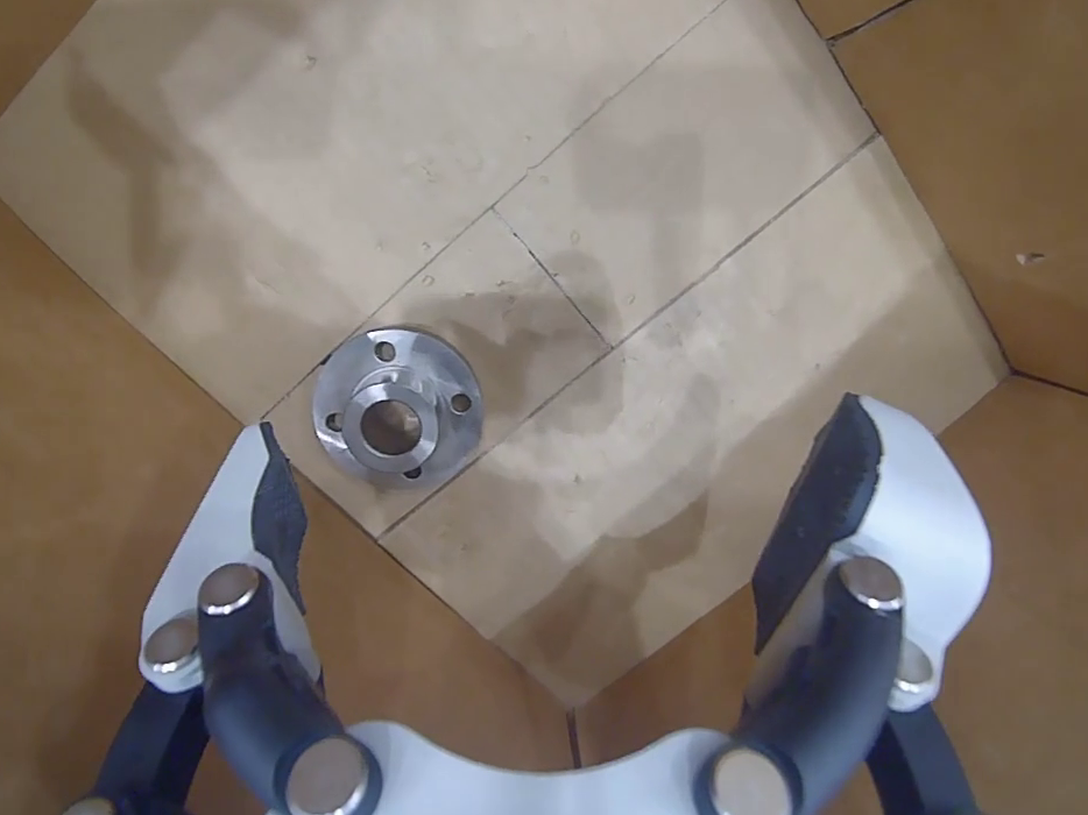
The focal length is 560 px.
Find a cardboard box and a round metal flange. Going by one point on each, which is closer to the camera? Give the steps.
Cardboard box: at (409, 103), depth: about 16.2 cm
Round metal flange: at (396, 422), depth: about 19.1 cm
Compare the depths: 16.2 < 19.1
Answer: cardboard box
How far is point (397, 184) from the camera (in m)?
0.17
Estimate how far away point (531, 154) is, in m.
0.17
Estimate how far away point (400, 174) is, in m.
0.17
